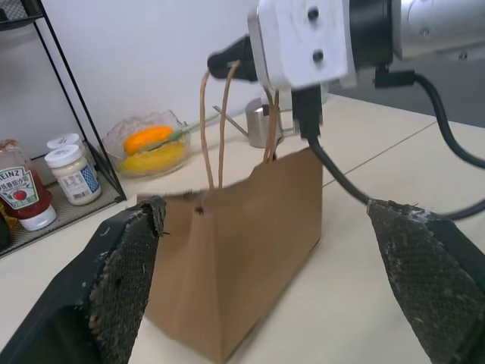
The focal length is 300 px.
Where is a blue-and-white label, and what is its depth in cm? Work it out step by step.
Position in the image: (79, 175)
Opposite edges: (74, 173), (85, 197)
Apparent size = √((85 − 74)² + (197 − 173)²) = 26 px
True size ≈ 4.6 cm
Distance = focal length × true size ÷ apparent size = 300 × 4.6 ÷ 26 = 53.1 cm
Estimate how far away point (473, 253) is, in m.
0.063
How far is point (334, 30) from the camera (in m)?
0.131
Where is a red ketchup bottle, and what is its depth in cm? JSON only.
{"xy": [19, 199], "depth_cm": 45.6}
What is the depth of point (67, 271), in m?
0.062
